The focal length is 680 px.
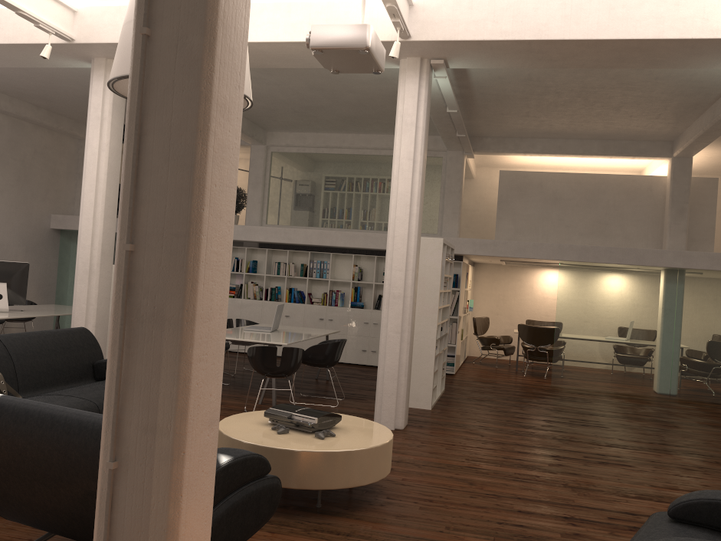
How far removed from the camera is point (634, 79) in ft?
34.2

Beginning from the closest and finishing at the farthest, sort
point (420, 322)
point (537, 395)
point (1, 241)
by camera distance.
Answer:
point (420, 322) → point (537, 395) → point (1, 241)

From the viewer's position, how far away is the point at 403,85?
30.2ft

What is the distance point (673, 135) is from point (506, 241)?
3.98 meters

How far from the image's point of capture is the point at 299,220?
16.3m

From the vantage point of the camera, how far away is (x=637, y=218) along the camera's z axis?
15.0 meters

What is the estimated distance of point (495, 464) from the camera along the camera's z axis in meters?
7.67

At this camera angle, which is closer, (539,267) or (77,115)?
(77,115)

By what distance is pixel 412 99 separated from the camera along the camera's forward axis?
9.11 metres

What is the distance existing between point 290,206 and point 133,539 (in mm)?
13760

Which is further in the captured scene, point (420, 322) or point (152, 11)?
point (420, 322)

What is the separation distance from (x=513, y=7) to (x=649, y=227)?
8.44 metres

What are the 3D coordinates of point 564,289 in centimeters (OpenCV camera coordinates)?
(429, 39, 1430)

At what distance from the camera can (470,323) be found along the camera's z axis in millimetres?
18718

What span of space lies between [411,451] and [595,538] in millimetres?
2738

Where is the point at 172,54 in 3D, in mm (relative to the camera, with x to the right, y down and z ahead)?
(-820, -942, 2965)

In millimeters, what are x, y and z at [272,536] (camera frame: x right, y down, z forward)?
(-668, 2011, 5155)

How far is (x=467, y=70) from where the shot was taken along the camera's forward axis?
417 inches

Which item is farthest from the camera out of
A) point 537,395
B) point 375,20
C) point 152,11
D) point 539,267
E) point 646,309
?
point 539,267

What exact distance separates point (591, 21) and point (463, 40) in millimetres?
1493

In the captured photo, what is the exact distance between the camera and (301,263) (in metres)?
16.0

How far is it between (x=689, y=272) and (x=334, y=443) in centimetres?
1062

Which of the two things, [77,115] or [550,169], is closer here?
[77,115]
